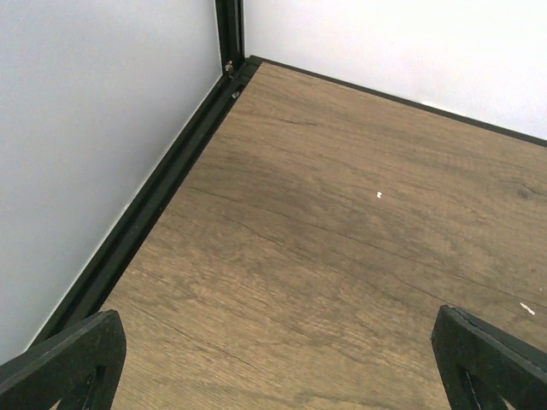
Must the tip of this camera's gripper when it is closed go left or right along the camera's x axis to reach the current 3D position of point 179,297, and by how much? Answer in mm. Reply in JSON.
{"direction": "left", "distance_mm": 93}

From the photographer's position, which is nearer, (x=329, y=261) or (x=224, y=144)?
(x=329, y=261)

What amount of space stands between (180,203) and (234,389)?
193 millimetres

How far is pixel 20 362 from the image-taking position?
0.209ft

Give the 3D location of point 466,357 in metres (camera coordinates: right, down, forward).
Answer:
(0.045, 0.036, 0.079)

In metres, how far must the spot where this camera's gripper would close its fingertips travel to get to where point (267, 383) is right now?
0.22

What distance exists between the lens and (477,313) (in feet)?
1.05

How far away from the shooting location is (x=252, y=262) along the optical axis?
1.107 feet

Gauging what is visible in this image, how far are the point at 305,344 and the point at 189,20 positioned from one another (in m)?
0.40

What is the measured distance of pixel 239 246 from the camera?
345 millimetres

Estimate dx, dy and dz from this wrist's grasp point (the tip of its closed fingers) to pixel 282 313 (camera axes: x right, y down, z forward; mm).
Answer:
(5, 64, 218)

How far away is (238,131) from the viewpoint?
0.42m

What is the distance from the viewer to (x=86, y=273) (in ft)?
1.19

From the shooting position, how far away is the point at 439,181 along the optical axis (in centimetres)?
40.1

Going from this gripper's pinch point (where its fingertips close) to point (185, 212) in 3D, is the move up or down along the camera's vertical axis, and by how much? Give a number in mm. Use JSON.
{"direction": "up", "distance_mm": 30}

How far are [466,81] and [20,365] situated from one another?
0.52m

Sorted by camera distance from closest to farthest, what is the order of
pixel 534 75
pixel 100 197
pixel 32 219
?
1. pixel 32 219
2. pixel 100 197
3. pixel 534 75

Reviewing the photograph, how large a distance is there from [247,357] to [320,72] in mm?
416

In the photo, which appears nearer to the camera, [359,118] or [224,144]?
[224,144]

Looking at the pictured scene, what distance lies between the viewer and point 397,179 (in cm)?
39.9

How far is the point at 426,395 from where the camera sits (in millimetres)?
283

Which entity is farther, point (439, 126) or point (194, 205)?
point (439, 126)

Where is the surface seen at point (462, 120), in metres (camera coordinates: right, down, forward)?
(0.259, -0.121, 0.463)

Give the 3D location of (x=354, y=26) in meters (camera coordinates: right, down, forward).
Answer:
(0.103, -0.240, 0.441)

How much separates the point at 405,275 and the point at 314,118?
22.9 centimetres

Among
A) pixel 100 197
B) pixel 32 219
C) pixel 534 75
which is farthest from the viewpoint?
pixel 534 75

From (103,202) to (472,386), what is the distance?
37.7 cm
